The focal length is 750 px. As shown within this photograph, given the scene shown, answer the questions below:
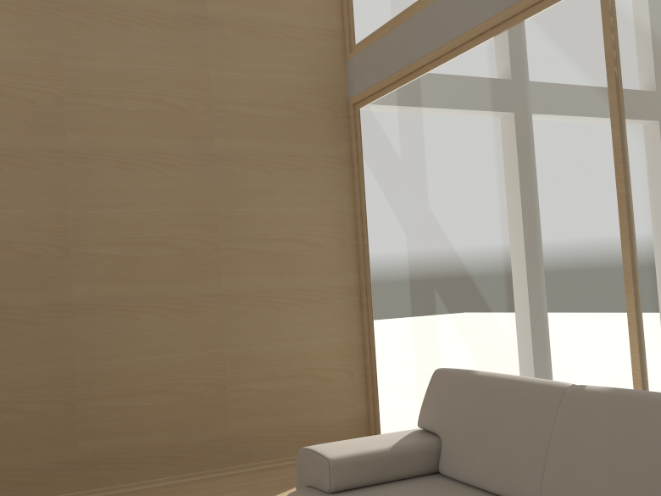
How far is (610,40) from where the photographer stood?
3.42 meters

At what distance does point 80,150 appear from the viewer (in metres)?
4.99

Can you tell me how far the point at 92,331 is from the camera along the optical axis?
194 inches

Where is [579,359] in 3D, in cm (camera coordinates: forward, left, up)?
(371, -123, -55)

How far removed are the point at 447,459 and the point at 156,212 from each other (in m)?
2.90

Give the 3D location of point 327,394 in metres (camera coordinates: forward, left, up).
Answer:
(5.59, 0.02, -1.09)

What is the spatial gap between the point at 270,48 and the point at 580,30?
2.63 meters

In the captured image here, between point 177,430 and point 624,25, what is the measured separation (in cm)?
369

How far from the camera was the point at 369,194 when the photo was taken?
567 centimetres

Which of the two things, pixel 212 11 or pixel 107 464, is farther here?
pixel 212 11

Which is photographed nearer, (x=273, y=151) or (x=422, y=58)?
(x=422, y=58)

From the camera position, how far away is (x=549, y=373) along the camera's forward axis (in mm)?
3913

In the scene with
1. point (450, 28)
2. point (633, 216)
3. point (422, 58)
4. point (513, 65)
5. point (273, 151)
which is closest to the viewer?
point (633, 216)

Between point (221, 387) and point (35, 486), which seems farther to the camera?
point (221, 387)

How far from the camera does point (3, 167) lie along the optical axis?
188 inches

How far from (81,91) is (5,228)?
1028 mm

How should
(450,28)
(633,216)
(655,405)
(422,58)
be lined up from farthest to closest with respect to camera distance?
(422,58)
(450,28)
(633,216)
(655,405)

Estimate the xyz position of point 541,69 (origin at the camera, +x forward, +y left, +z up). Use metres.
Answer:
(3.89, -1.10, 0.93)

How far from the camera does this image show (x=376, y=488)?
3001mm

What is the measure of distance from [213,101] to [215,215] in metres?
0.83

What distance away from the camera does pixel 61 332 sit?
485cm

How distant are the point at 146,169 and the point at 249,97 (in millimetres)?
945

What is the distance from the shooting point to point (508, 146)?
415cm
